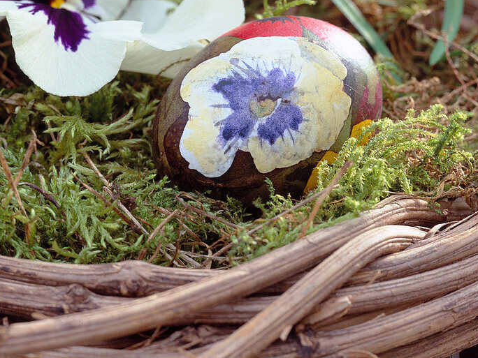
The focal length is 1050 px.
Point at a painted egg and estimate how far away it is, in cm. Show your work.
Position in the image: (265, 108)
Endpoints: (156, 163), (370, 56)
Apparent size = sqrt((370 - 156)^2 + (163 - 56)^2) = 239 px
Physical size: about 5.4 cm
Depth = focal length * physical size / apparent size = 1050 * 5.4 / 239 = 23.7 cm
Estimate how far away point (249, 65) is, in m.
0.241
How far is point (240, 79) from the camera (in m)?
0.240
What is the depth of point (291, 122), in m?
0.236
